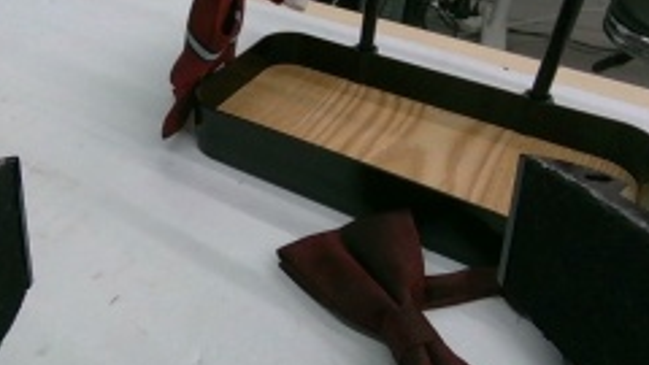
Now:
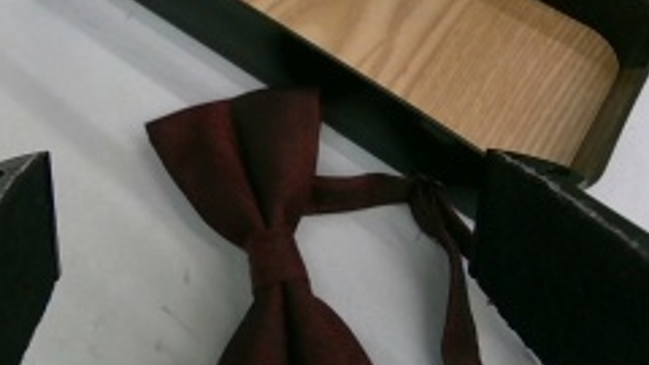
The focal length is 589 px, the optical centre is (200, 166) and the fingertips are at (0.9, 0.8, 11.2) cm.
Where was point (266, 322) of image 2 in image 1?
out of view
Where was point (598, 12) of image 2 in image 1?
[605, 146]
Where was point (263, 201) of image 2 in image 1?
[390, 288]
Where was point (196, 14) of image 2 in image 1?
[298, 171]
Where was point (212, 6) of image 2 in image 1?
[305, 167]
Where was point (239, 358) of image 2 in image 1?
out of view
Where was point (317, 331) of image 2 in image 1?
out of view
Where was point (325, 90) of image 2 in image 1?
[415, 212]
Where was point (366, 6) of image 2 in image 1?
[425, 158]
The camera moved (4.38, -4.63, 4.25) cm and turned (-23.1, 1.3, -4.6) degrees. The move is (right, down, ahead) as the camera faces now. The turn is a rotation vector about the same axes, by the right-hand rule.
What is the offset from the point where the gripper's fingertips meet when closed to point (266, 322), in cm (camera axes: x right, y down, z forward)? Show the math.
In image 1: out of view, so can't triangulate
Estimated depth ≈ 14.9 cm
Right of the camera = (x - centre x) × depth / focal length = (266 - 200) × 14.9 / 589 = 1.7 cm
Down from the camera = (y - centre y) × depth / focal length = (322 - 166) × 14.9 / 589 = 3.9 cm
From the fingertips = (right, down, depth) - fingertips = (1.7, 3.9, 14.9) - (0.9, 0.8, 11.2) = (0.8, 3.1, 3.7) cm
Is that point where the fingertips would close? no
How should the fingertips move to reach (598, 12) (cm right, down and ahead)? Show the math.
In image 1: (605, 146)
Lens distortion: small
Without the rotation = (605, 146) rotated by (23.1, -1.3, 4.6) degrees = (631, -70)
Parallax in y = -70 - 12 = -82 px
Pixels from centre = -70 - 166 = -236 px
Depth = (focal length × move down - pixels from centre × move ahead) / parallax = (589 × (-4.63) - (-236) × 4.25) / (-82) = (-2727.07 - (-1003)) / (-82) = -1724.07 / (-82) = 21.0 cm
Right of the camera ≈ 14.3 cm
Down from the camera ≈ -5.6 cm
From the fingertips = (right, down, depth) - fingertips = (14.3, -5.6, 21.0) - (0.9, 0.8, 11.2) = (13.4, -6.4, 9.8) cm
Is that point where the fingertips would close? no
